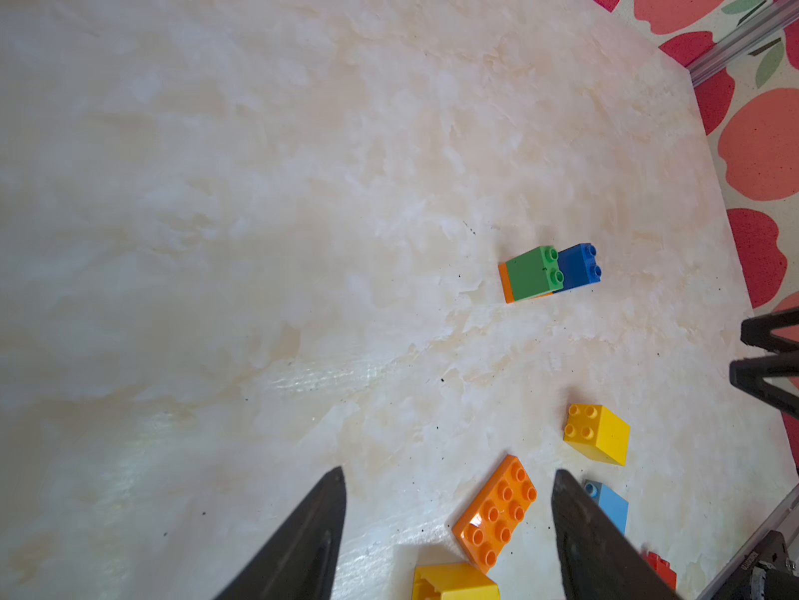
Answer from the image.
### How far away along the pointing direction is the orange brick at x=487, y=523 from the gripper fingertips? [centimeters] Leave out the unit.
6.9

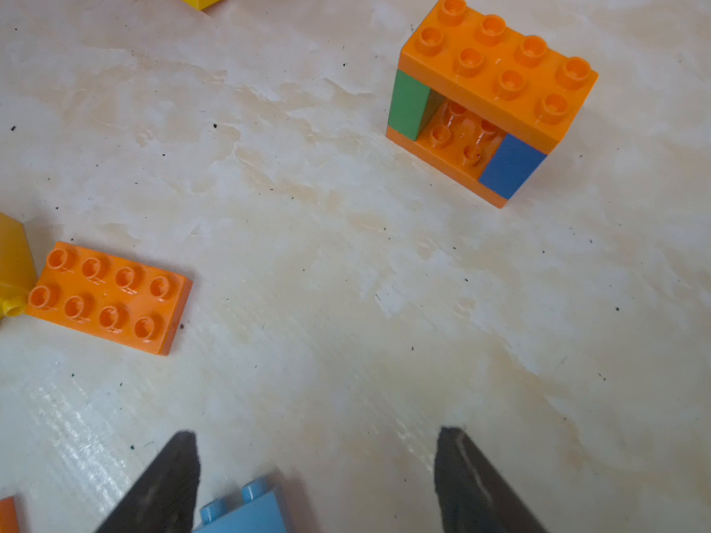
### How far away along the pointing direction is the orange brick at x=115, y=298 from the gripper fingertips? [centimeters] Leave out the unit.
8.3

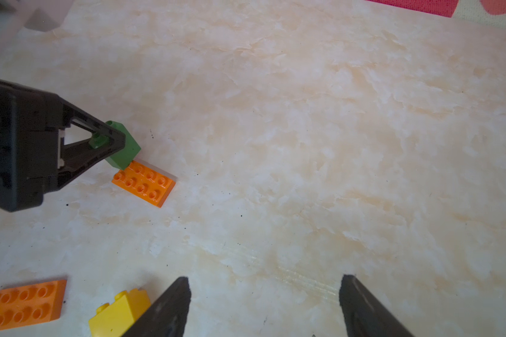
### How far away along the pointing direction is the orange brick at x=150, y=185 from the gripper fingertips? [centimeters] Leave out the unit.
13.6

